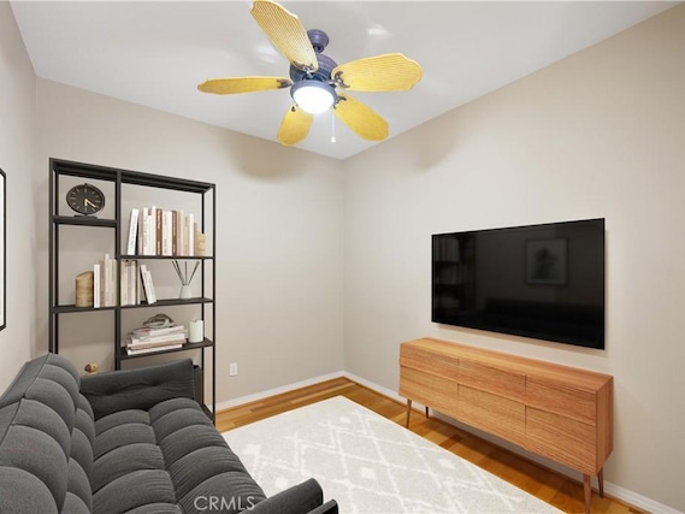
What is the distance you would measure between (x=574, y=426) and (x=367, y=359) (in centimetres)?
222

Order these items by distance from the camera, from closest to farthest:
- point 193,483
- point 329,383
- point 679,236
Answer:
point 193,483, point 679,236, point 329,383

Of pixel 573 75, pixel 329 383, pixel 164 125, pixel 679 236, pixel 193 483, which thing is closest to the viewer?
pixel 193 483

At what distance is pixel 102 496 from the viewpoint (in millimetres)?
1349

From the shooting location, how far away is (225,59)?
2.23 metres

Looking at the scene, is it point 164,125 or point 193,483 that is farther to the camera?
point 164,125

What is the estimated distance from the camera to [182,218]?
2686 mm

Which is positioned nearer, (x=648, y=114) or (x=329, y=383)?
(x=648, y=114)

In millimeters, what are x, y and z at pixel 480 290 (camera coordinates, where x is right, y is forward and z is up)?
(1107, 2648, -270)

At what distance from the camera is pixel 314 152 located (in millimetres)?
3908

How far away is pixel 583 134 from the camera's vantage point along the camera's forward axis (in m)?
2.11

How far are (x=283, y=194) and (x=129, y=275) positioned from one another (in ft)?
5.59

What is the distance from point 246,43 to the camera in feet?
6.79

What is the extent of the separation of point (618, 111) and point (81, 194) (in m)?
3.57

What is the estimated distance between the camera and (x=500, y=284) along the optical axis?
2.52 meters

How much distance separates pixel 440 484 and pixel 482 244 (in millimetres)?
1689

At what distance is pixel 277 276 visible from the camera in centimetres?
366

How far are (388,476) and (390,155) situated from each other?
2836mm

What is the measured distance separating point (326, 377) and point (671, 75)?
12.6 ft

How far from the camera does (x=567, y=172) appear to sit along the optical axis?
7.14ft

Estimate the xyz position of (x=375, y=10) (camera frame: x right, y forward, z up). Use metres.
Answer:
(0.18, 1.79, 1.31)

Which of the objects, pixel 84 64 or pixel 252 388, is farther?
pixel 252 388

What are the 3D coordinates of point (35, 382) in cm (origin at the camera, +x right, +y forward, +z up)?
(-130, 147, -53)
